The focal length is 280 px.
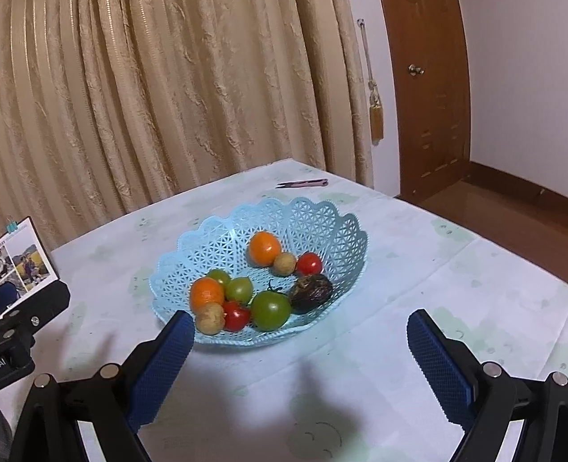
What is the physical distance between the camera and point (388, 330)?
0.21 meters

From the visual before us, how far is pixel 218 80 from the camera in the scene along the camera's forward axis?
0.77m

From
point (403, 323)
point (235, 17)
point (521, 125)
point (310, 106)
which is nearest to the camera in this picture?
point (403, 323)

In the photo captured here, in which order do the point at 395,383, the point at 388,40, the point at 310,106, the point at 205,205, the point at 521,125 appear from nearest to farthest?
the point at 395,383, the point at 205,205, the point at 310,106, the point at 388,40, the point at 521,125

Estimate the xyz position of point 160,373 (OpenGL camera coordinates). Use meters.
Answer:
(-0.042, -0.047, -0.076)

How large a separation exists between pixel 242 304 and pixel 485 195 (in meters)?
2.30

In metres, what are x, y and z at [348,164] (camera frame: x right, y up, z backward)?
(0.280, 0.291, -1.152)

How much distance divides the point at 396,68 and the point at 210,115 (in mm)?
1100

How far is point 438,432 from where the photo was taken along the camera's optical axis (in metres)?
0.12

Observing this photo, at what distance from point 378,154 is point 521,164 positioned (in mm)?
1375

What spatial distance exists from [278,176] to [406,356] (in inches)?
18.38

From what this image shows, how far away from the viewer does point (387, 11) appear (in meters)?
1.09

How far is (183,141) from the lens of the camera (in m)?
0.82

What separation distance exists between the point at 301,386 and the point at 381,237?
0.21 m

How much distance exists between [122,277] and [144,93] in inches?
25.69

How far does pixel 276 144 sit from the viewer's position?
106.2cm

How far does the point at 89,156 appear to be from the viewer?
71.6 cm

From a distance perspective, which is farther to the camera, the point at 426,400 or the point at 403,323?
the point at 403,323

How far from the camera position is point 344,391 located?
16.9 centimetres

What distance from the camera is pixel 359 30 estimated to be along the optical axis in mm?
1072

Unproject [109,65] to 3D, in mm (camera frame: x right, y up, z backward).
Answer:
(-563, 526, -620)

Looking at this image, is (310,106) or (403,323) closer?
(403,323)
